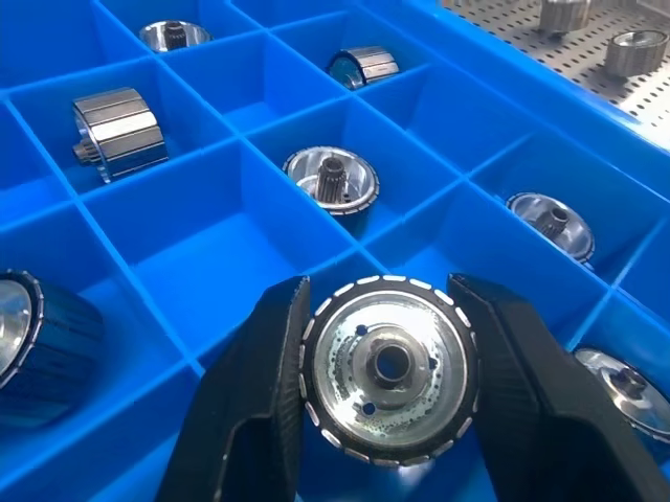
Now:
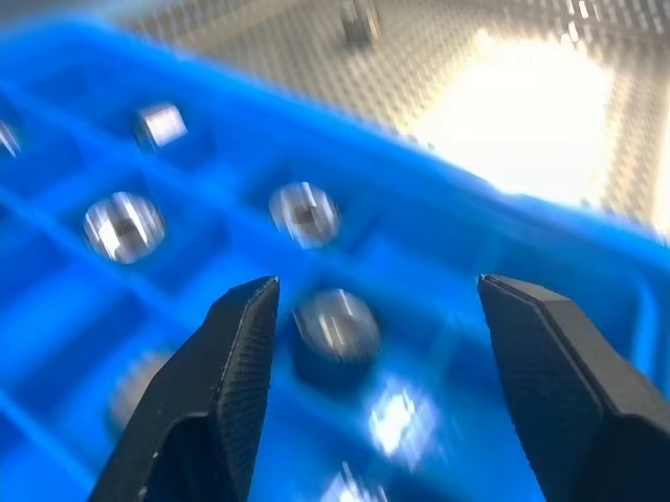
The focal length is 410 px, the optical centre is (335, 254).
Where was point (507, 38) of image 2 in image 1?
out of view
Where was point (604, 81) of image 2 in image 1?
out of view
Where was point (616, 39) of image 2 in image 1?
out of view
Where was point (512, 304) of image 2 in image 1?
on the gripper
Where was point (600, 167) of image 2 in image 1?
out of view
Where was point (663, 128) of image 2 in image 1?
out of view
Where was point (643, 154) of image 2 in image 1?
out of view
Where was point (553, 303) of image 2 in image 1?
on the gripper
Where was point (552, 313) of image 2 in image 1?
on the gripper
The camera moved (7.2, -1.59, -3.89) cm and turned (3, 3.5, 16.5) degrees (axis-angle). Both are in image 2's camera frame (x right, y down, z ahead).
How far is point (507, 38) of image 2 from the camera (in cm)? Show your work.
Match in image 1: out of view, so can't triangulate
Depth ≈ 43.4 cm
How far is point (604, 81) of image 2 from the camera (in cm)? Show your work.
Match in image 1: out of view, so can't triangulate
Depth ≈ 37.4 cm
